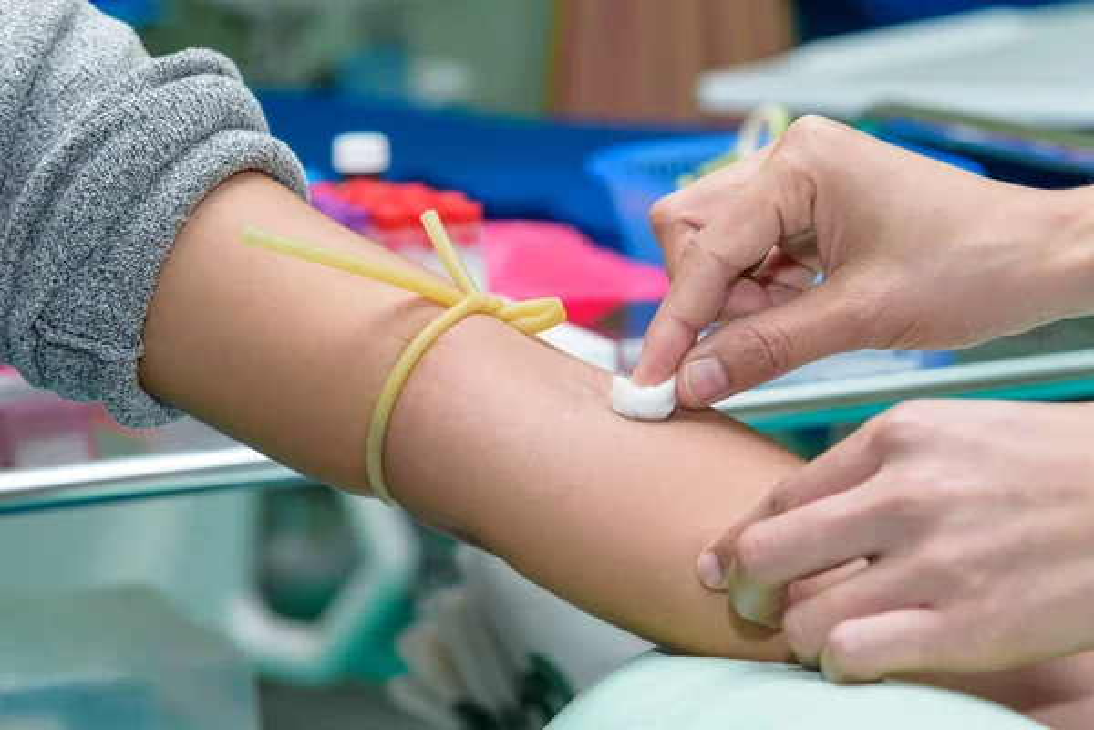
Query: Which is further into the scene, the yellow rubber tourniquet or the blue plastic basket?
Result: From the camera's viewpoint, the farther of the yellow rubber tourniquet and the blue plastic basket is the blue plastic basket.
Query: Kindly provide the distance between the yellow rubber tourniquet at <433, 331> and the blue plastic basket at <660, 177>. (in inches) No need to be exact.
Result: The yellow rubber tourniquet at <433, 331> and the blue plastic basket at <660, 177> sit about 19 in from each other.
